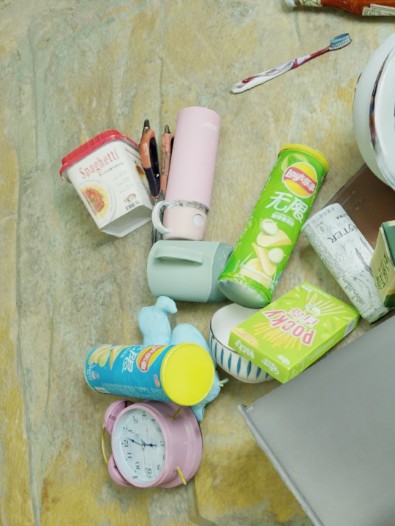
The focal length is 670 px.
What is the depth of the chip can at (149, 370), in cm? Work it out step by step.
Edge pixels: (84, 374), (214, 374)
True size across the view ≈ 16.3 cm
Size in pixels = 214 - 84 = 130 px
Distance = focal length * true size / size in pixels = 670 * 16.3 / 130 = 84.0 cm
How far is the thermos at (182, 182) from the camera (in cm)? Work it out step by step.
Edge pixels: (200, 106), (174, 240)
True size across the view ≈ 19.4 cm
Size in pixels = sqrt((200 - 174)^2 + (240 - 106)^2) = 136 px
Distance = focal length * true size / size in pixels = 670 * 19.4 / 136 = 95.6 cm
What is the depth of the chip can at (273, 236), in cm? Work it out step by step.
Edge pixels: (312, 148), (237, 304)
True size across the view ≈ 22.2 cm
Size in pixels = sqrt((312 - 237)^2 + (304 - 148)^2) = 173 px
Distance = focal length * true size / size in pixels = 670 * 22.2 / 173 = 86.0 cm
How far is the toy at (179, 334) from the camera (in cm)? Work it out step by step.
Edge pixels: (148, 306), (215, 399)
True size across the view ≈ 15.1 cm
Size in pixels = sqrt((215 - 148)^2 + (399 - 306)^2) = 115 px
Distance = focal length * true size / size in pixels = 670 * 15.1 / 115 = 88.0 cm
